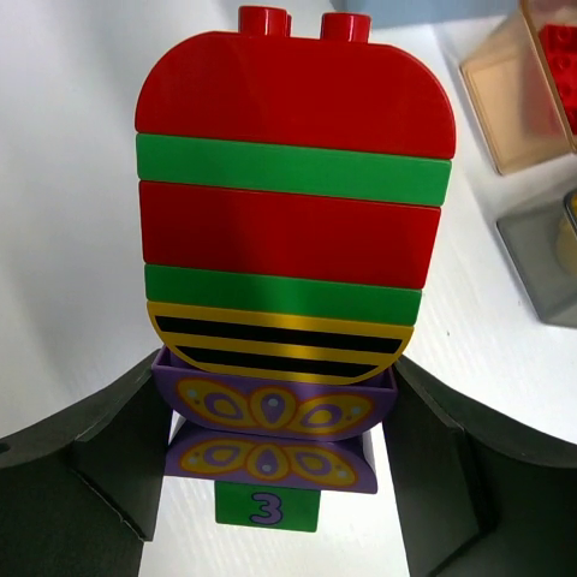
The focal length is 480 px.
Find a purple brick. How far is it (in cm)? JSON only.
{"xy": [248, 405], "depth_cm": 12.0}
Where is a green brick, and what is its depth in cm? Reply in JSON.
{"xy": [248, 505], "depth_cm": 14.0}
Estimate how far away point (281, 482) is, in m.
0.130
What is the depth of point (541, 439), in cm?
7.9
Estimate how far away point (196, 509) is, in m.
0.255
